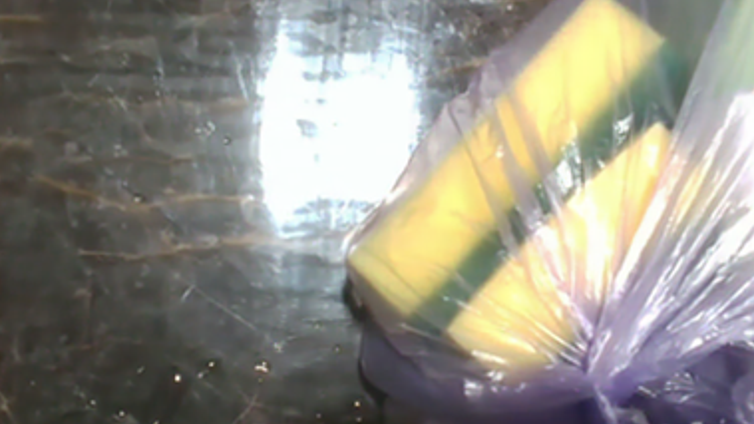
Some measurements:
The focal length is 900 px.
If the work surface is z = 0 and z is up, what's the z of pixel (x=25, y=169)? About 0.0cm.
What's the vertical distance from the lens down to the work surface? About 30.6cm.
